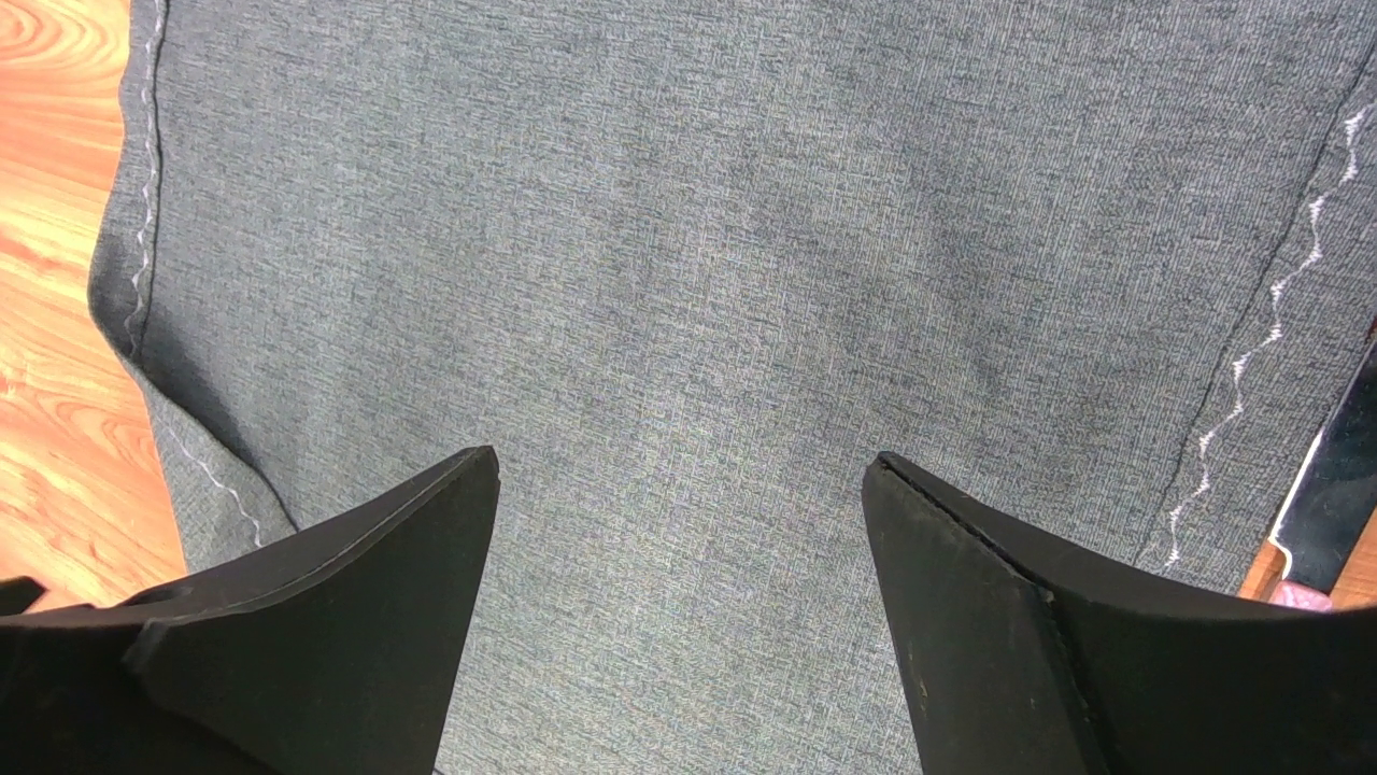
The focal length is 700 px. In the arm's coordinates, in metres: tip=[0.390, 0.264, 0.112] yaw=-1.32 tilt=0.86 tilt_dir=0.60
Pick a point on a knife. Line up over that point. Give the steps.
Knife: pixel (1331, 498)
Where the gripper would land: (781, 412)
Offset right in the picture ≈ 0.147 m
Offset up in the picture ≈ -0.017 m
Picture right, in the arm's axes = (cos(yaw), sin(yaw)) = (cos(-1.32), sin(-1.32)) = (0.248, -0.969)
Picture up, in the arm's axes = (-sin(yaw), cos(yaw)) = (0.969, 0.248)
Move = offset right * picture right + offset up * picture up = 0.147 * (0.248, -0.969) + (-0.017) * (0.969, 0.248) = (0.020, -0.147) m
Goal = tip + move = (0.390, 0.264) + (0.020, -0.147) = (0.410, 0.117) m
Length of the move = sqrt(0.020^2 + (-0.147)^2) = 0.148 m
Already lined up (within 0.02 m)? 0.148 >= 0.02, so no
